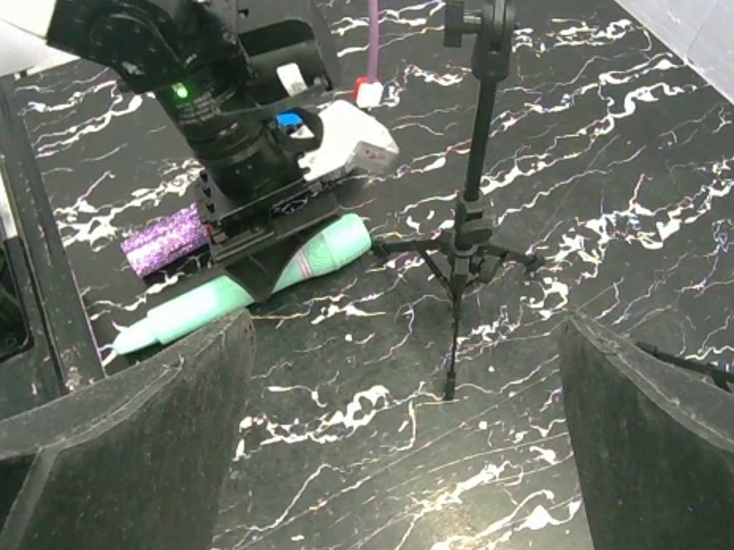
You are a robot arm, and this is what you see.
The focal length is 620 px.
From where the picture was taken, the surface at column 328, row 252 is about 0.55 metres away.
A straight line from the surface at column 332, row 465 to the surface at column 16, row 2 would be 0.37 metres long.
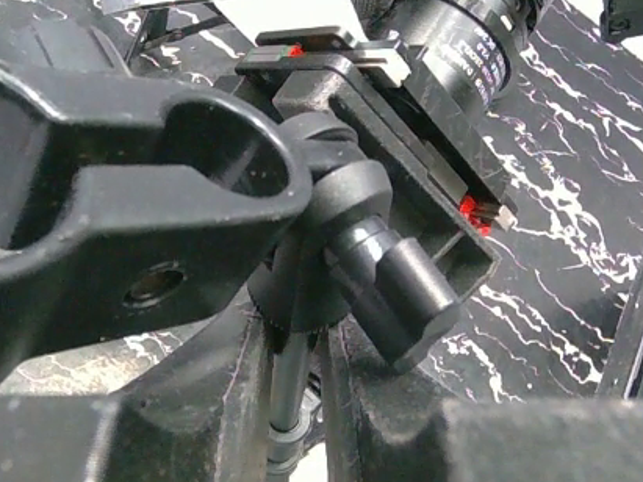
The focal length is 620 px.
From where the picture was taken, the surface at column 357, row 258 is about 0.09 metres away.
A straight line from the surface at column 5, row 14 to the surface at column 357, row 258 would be 0.44 metres long.
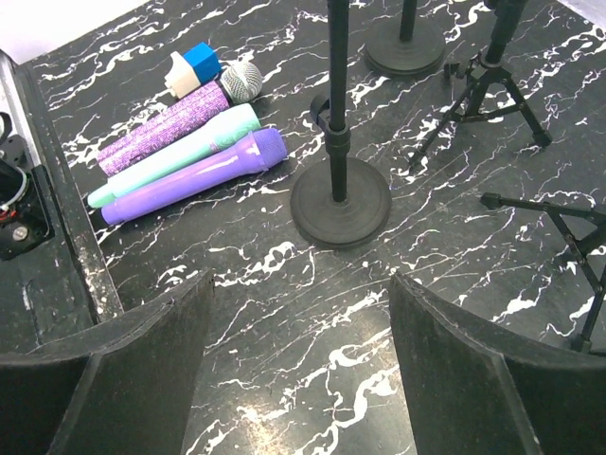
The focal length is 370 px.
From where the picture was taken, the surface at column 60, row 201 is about 0.50 metres away.
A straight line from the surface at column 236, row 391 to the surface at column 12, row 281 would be 0.32 metres long.
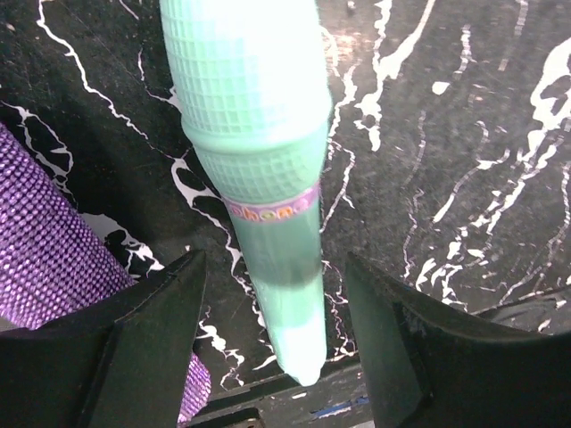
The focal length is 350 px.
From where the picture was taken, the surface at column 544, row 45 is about 0.14 metres away.
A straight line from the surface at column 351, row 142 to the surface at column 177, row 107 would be 0.07 metres long.
